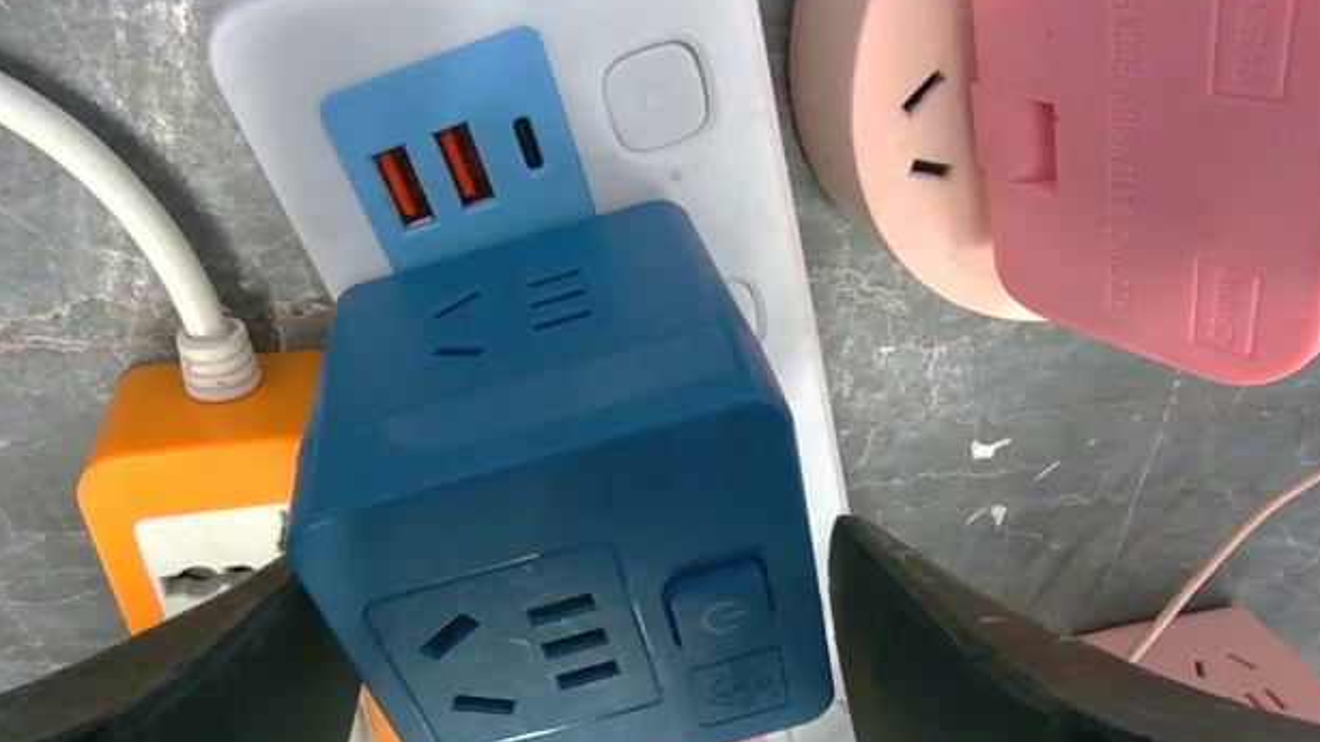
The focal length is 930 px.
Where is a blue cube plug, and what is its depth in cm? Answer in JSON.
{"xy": [553, 562], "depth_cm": 11.1}
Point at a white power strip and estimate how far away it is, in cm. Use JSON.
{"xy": [566, 7], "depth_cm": 13.1}
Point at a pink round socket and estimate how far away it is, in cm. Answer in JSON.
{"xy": [882, 35], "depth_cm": 14.4}
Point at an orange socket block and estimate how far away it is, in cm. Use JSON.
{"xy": [188, 459], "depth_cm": 16.2}
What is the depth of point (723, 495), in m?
0.109
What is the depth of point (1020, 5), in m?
0.130
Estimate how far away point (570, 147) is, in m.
0.141
